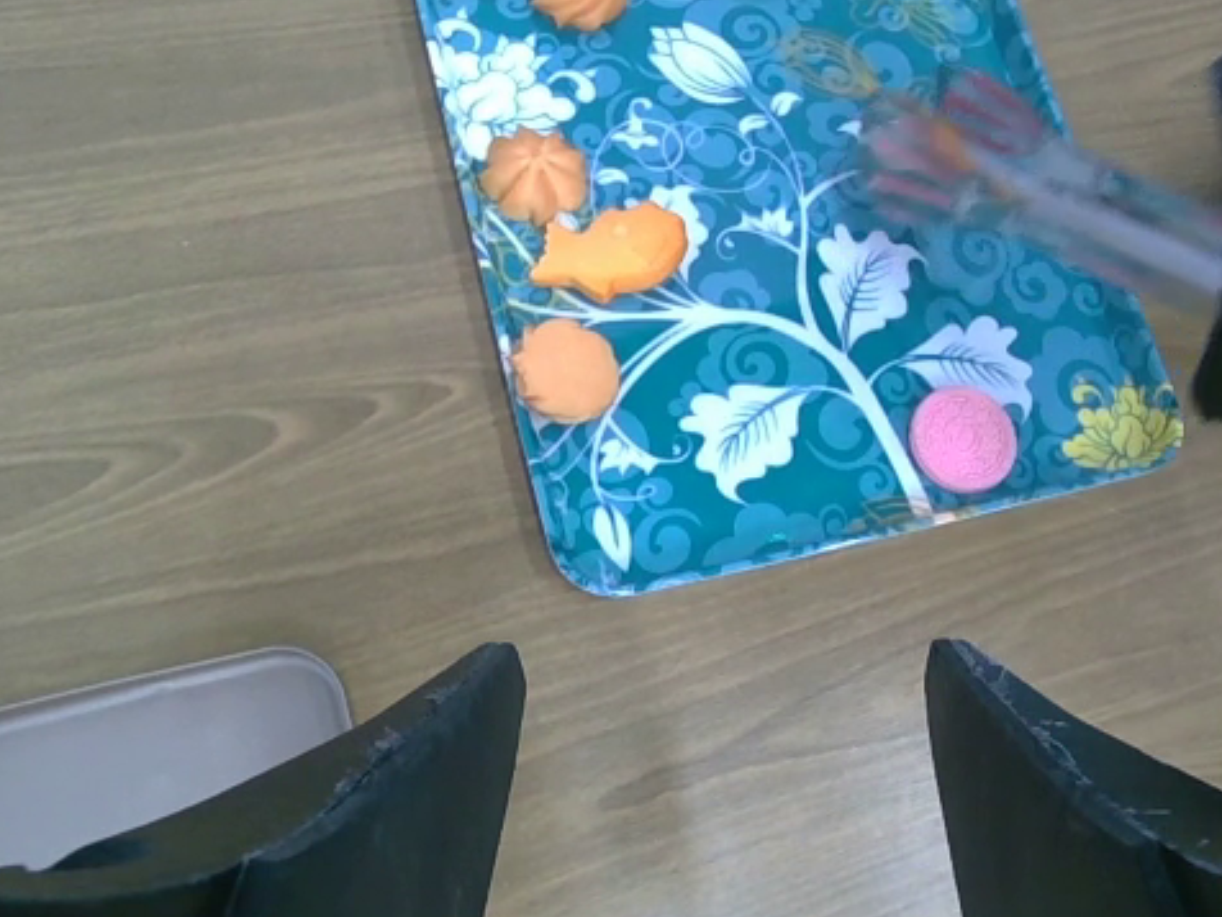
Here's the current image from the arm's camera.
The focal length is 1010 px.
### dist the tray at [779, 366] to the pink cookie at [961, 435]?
77 millimetres

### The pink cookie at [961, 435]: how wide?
44 millimetres

